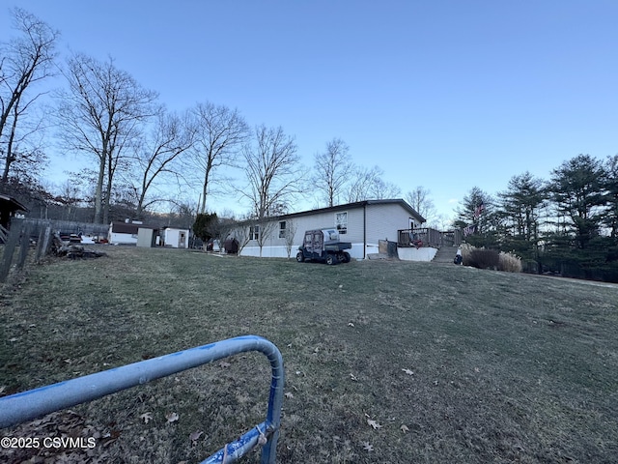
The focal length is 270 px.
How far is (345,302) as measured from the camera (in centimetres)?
718

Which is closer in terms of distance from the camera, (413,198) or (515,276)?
(515,276)

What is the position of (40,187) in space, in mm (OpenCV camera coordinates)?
(-19779, -3303, 19656)

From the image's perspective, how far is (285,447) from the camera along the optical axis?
99.2 inches

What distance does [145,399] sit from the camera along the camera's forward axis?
115 inches

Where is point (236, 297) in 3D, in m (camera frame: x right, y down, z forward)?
(-1.93, 1.72, 7.06)

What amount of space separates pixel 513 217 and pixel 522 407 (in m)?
36.3

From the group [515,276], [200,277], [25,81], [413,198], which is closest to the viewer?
[200,277]

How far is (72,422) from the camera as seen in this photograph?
2.54 metres

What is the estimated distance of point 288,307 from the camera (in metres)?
6.41

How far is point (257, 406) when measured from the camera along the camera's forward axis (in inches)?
118

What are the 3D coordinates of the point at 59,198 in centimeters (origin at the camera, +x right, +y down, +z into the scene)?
(-2669, -356, 2858)

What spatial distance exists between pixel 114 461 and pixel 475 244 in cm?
3934

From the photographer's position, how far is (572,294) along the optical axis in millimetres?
9133

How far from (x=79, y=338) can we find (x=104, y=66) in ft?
111

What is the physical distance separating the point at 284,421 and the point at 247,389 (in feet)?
2.26

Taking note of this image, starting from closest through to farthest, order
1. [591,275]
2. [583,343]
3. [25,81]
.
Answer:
1. [583,343]
2. [25,81]
3. [591,275]

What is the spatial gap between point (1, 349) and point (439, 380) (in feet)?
19.6

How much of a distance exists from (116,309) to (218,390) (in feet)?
11.8

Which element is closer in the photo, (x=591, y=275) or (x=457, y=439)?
(x=457, y=439)

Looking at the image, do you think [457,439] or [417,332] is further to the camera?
[417,332]

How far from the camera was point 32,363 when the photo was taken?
3344mm

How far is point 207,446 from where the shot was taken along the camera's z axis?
8.04ft
